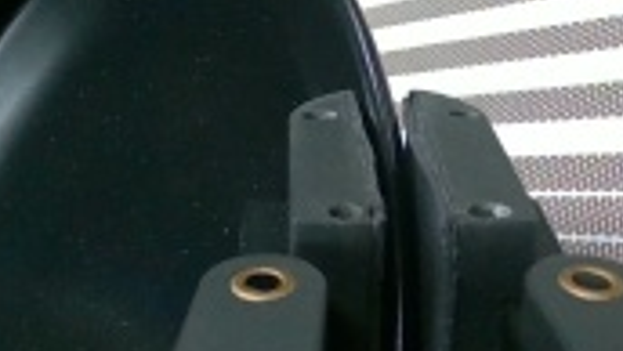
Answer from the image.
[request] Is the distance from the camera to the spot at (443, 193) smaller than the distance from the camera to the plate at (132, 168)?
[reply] yes
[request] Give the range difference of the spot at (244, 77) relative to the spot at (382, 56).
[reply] -14.0 cm
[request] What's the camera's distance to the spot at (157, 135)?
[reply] 17.5 cm
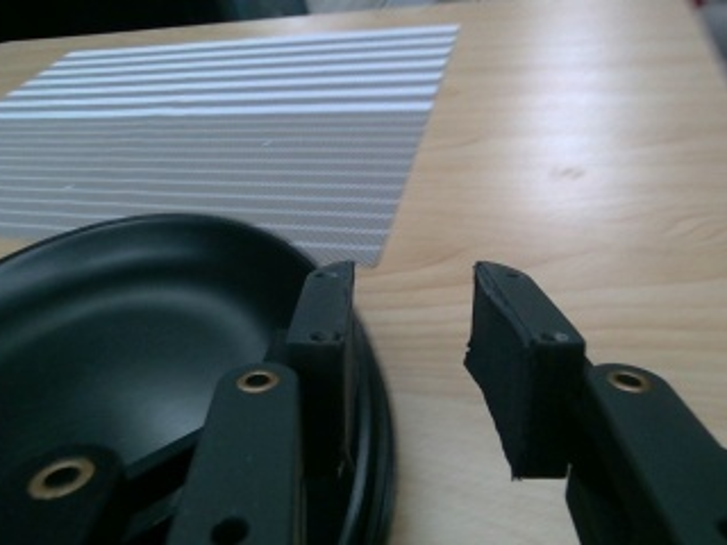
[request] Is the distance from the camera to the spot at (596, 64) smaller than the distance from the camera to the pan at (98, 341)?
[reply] no
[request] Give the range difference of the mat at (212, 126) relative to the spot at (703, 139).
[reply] 11.1 cm
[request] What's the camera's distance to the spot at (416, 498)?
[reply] 16.8 cm
